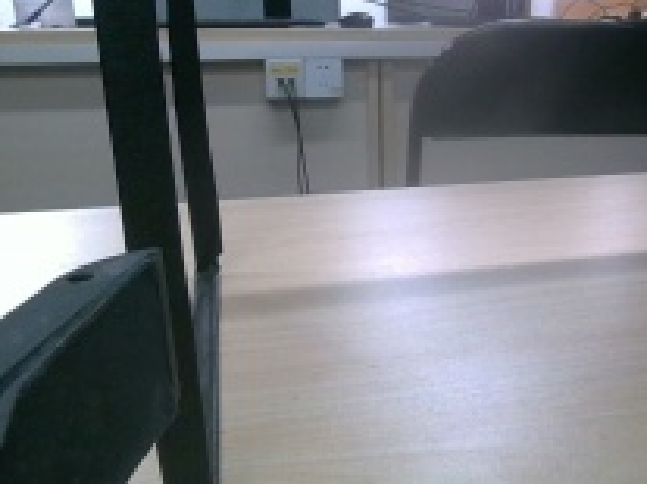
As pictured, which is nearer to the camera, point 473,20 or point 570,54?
point 570,54

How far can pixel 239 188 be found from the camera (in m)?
1.564

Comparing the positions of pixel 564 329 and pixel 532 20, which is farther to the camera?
pixel 532 20

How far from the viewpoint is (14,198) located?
151.4cm

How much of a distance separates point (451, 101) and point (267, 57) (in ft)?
2.138

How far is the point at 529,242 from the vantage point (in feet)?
1.341

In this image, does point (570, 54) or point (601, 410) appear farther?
point (570, 54)

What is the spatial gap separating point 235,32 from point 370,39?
0.942 ft

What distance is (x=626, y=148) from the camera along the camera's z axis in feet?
5.292

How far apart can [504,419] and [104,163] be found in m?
1.402

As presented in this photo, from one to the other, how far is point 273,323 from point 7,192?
4.424 ft

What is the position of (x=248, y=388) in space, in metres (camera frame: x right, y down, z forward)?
(-0.027, 0.056, 0.267)

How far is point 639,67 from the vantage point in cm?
89.0

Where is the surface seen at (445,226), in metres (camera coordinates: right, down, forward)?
(0.082, -0.010, 0.444)

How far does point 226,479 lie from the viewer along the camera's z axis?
21.6cm

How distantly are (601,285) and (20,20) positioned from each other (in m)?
1.543

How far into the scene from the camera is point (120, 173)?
163 millimetres

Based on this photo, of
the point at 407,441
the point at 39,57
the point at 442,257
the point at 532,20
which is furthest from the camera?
the point at 39,57

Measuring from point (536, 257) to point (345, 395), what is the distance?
0.577 feet

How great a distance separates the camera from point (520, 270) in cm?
36.5

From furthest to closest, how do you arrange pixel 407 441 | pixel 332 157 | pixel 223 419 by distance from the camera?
pixel 332 157
pixel 223 419
pixel 407 441

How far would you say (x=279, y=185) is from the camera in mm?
1571

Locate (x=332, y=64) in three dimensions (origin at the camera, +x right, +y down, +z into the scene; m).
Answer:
(0.026, -0.393, 1.500)
